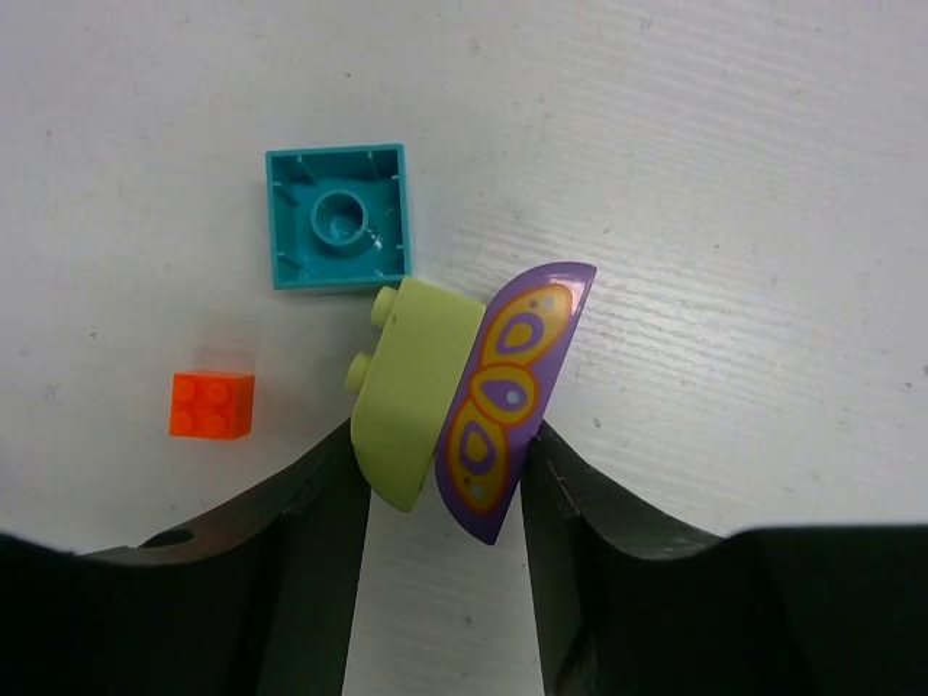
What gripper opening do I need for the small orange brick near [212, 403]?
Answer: 19 mm
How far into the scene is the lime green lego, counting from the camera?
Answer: 121 mm
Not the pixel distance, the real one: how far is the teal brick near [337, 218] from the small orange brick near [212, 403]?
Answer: 55 mm
